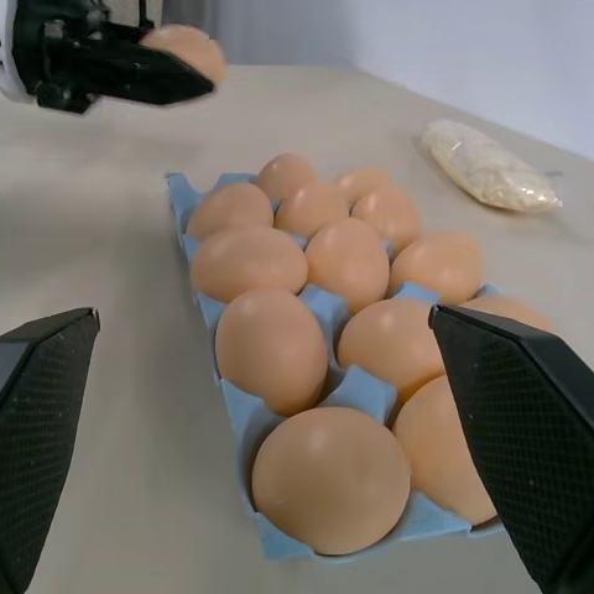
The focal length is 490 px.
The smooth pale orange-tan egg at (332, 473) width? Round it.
4 cm
